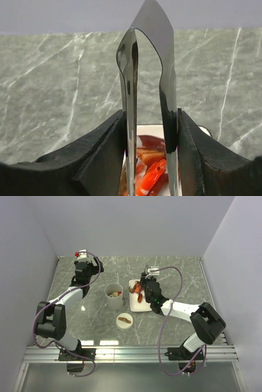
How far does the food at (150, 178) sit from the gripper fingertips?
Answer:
0.16 m.
